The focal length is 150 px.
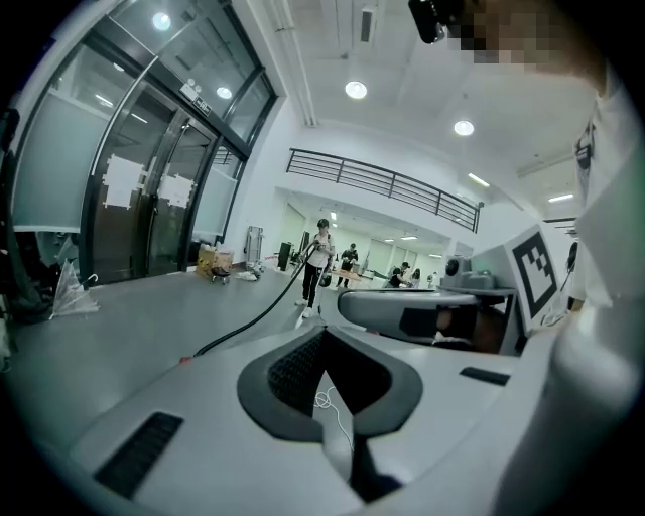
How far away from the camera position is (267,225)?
4395 millimetres

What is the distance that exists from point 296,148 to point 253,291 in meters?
4.199

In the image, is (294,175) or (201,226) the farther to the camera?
(294,175)

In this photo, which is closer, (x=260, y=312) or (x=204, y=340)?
(x=204, y=340)

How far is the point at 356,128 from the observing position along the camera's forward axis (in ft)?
12.921

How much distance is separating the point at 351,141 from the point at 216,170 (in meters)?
3.816

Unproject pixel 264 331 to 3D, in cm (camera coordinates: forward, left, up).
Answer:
(165.2, 70.6, -92.0)

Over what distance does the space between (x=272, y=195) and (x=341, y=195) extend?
1.952 m

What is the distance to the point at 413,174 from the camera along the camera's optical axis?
3.869 metres

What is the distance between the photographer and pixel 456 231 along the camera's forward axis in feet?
12.552

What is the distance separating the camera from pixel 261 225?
401.7 cm

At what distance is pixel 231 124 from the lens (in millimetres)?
2139

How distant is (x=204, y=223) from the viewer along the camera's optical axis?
244.8 centimetres

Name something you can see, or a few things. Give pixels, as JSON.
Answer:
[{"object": "hose", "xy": [254, 321]}]

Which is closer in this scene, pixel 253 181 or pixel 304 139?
pixel 253 181

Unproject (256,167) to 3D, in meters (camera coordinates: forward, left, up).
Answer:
(2.989, 1.500, 1.957)

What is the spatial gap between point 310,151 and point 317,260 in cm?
345.0

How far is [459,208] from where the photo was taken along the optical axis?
3791mm
